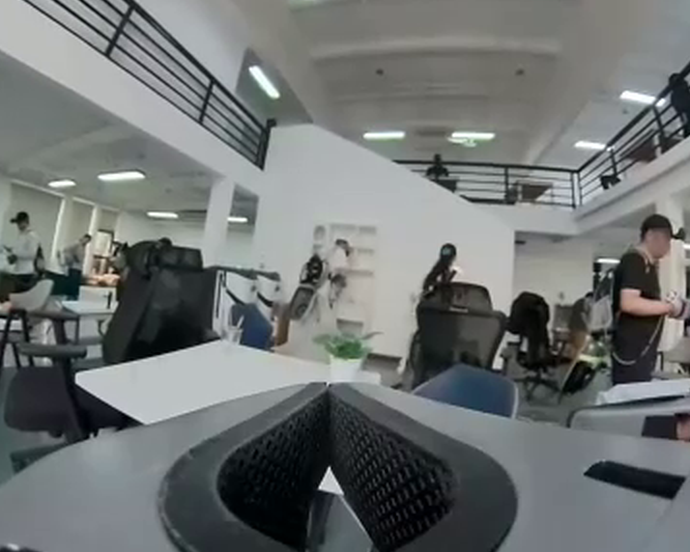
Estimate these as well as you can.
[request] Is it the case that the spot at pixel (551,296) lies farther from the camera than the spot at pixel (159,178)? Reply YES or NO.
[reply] YES
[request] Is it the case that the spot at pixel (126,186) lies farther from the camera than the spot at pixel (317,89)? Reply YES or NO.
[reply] NO
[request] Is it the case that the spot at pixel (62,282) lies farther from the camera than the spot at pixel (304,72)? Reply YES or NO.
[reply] NO
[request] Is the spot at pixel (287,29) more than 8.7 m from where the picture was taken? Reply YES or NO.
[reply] NO
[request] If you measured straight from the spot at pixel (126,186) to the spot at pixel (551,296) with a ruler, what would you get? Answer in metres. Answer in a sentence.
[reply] The actual distance between the spot at pixel (126,186) and the spot at pixel (551,296) is close to 9.24 m.
